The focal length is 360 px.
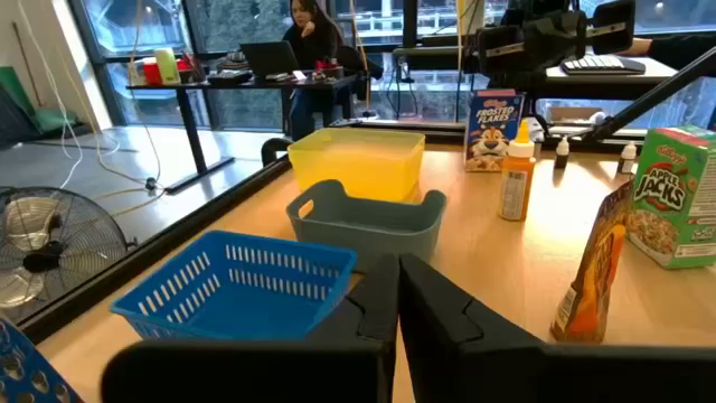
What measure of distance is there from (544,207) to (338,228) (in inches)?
11.57

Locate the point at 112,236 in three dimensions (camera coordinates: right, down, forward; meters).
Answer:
(-1.015, 0.129, 1.464)

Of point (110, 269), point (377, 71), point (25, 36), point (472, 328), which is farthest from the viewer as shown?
point (25, 36)

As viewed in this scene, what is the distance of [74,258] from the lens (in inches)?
55.61

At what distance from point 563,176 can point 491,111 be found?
15.1 cm

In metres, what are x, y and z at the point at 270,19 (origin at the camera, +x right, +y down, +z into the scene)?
(-0.888, -1.806, 3.504)

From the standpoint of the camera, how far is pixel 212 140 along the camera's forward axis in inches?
151.80

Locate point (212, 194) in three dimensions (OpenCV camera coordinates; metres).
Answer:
(-1.107, -0.081, 2.679)

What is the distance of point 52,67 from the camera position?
386.6 centimetres

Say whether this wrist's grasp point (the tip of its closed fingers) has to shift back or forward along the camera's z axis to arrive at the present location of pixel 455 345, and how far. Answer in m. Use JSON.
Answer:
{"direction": "back", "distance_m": 0.052}

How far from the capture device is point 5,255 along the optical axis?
1.343 m

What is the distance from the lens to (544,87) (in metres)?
1.032

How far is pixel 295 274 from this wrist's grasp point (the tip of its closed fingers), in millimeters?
232

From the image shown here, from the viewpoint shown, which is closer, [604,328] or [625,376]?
[625,376]

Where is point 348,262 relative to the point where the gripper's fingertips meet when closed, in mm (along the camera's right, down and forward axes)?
(-20, 26, 177)

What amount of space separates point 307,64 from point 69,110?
336.1 cm

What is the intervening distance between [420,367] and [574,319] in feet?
0.762

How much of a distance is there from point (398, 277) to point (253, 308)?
0.271 m

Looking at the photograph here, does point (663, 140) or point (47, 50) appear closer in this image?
point (663, 140)

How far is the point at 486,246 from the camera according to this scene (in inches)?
15.66

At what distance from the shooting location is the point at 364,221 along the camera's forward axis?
43.9 cm

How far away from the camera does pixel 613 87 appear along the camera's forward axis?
964 millimetres

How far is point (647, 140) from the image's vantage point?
0.355 m

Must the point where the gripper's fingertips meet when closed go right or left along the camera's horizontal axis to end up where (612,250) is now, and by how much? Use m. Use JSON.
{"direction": "right", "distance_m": 0.169}

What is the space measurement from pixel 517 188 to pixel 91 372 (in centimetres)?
44.5

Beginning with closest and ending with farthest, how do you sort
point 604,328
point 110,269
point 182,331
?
point 182,331
point 604,328
point 110,269

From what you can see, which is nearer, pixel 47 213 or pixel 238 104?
pixel 47 213
